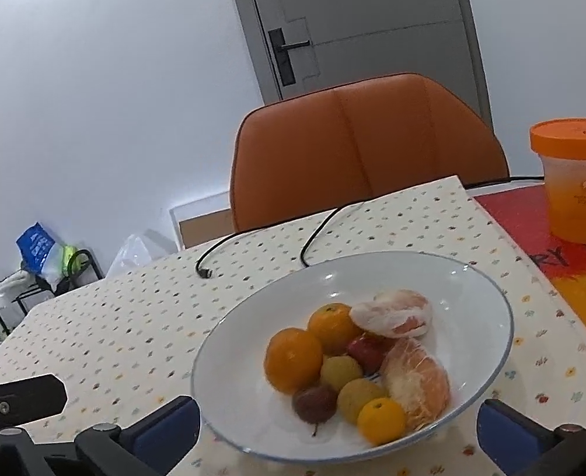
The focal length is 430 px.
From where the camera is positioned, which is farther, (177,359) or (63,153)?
(63,153)

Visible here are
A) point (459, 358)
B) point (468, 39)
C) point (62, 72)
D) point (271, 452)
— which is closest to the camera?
point (271, 452)

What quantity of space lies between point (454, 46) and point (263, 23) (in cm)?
75.6

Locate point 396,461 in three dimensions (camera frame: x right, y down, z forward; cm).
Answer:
(5.4, 11.9, 20.7)

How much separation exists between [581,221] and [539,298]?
0.119 meters

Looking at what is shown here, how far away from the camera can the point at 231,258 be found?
0.542 metres

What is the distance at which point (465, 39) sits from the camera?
1539 mm

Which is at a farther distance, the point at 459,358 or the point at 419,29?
the point at 419,29

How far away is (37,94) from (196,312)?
71.88 inches

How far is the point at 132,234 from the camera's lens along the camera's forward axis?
177.6cm

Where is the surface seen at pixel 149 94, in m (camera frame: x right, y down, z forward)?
(-0.607, -0.611, 1.699)

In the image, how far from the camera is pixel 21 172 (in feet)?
5.992

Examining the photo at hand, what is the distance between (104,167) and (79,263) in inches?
18.04

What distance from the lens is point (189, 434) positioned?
11.8 cm

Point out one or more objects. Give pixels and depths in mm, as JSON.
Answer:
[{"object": "red fruit", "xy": [366, 350], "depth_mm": 262}, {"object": "orange-lidded cup", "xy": [581, 180], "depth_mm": 326}, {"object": "white bowl", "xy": [476, 285], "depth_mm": 277}, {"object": "dark plum", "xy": [314, 403], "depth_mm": 239}]

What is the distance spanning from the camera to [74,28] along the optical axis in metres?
1.585

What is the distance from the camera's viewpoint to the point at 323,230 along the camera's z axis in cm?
54.1

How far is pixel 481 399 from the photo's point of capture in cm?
22.5
